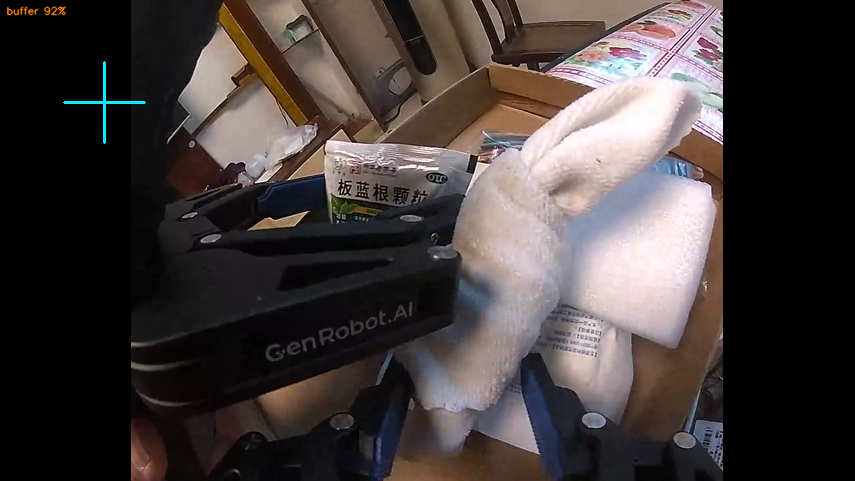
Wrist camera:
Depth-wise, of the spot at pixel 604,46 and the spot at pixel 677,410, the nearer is the spot at pixel 677,410.
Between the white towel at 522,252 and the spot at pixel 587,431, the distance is 5.2 centimeters.
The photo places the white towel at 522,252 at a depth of 8.6 centimeters.
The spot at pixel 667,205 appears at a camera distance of 9.0 centimeters.
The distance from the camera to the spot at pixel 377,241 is 8.4 centimeters.
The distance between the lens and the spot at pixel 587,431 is 6.3 centimeters.
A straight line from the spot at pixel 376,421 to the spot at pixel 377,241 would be 4.9 centimeters long.
